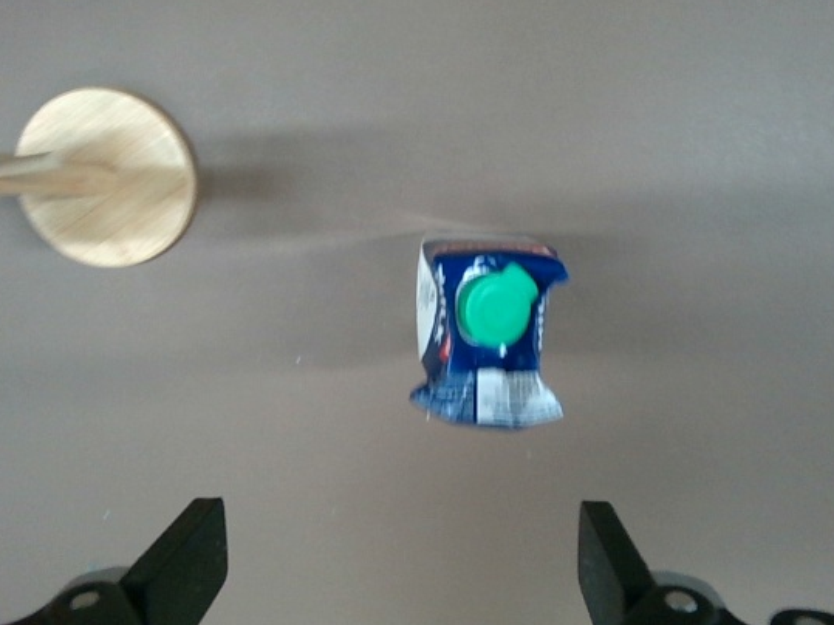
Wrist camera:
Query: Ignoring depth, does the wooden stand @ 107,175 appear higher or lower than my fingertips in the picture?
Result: higher
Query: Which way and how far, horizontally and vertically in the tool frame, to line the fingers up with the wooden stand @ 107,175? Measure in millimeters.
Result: 218 left, then 132 up
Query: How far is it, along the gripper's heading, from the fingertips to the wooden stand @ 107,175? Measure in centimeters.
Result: 25.7
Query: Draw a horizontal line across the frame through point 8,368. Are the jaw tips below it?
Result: yes
